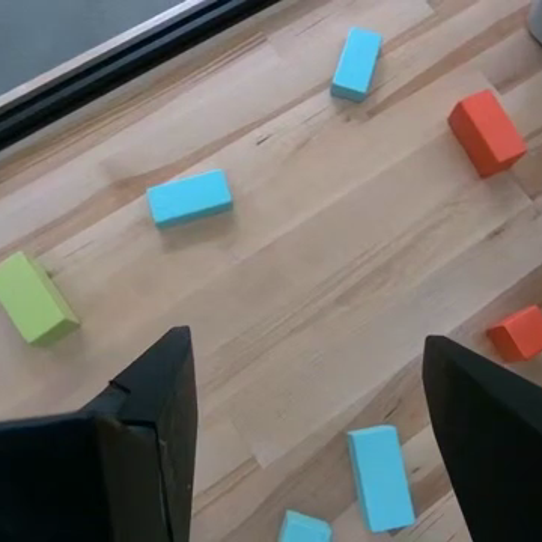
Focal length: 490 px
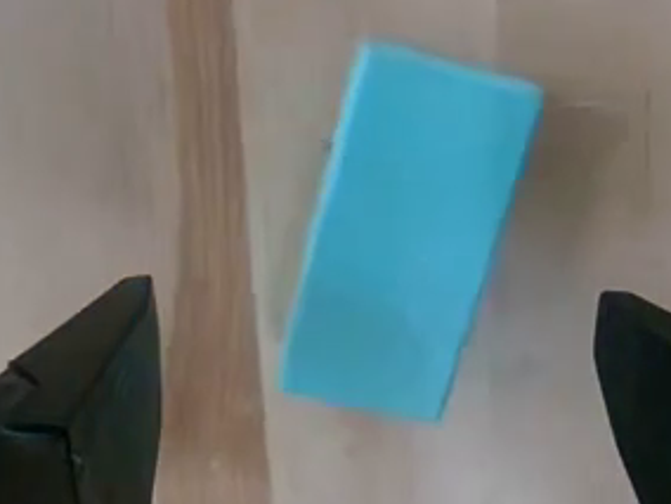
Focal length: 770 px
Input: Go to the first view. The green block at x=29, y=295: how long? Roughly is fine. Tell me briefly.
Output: Measured along its longest side, the green block at x=29, y=295 is about 7 cm.
